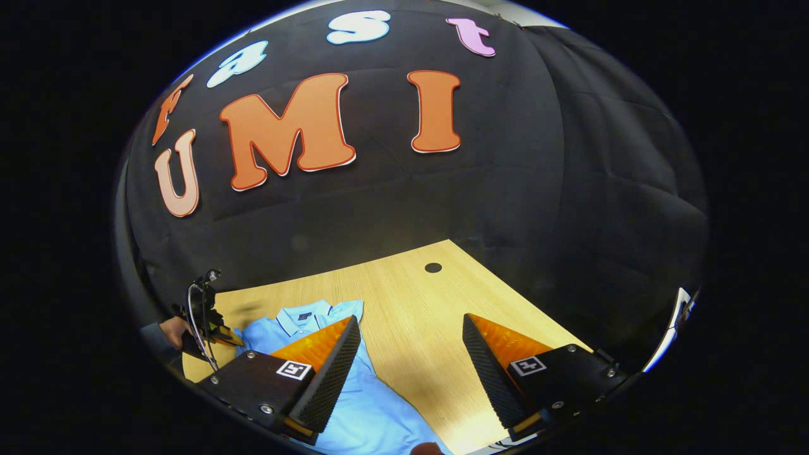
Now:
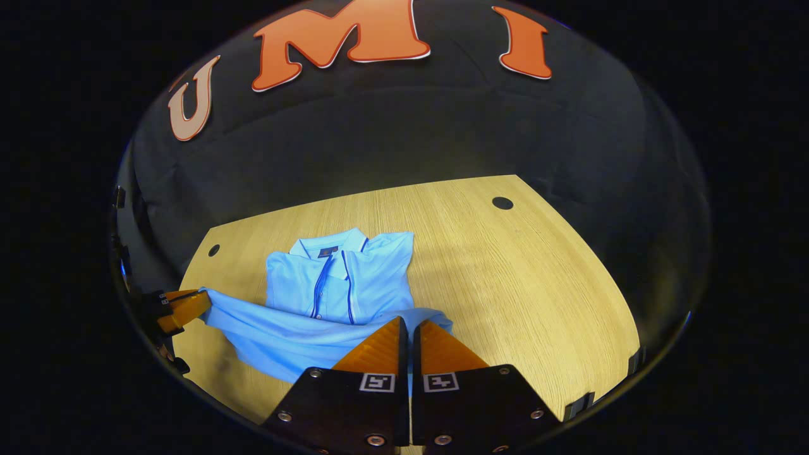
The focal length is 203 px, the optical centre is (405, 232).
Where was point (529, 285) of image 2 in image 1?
[450, 326]
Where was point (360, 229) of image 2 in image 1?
[326, 300]
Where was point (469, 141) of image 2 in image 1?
[400, 222]
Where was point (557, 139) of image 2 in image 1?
[479, 200]
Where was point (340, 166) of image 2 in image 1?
[306, 252]
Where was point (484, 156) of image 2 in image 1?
[415, 231]
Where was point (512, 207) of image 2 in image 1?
[440, 269]
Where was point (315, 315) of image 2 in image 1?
hidden
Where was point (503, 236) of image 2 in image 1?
[430, 294]
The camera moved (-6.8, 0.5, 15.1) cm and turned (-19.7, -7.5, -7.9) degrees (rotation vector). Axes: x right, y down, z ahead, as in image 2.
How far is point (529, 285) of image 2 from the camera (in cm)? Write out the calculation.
Same point in image 1: (450, 326)
Lens distortion: too large to triangulate
Depth by eye ≈ 26.6 cm
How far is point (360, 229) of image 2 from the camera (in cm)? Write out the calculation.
Same point in image 1: (326, 300)
Lens distortion: too large to triangulate
Depth by eye ≈ 40.5 cm
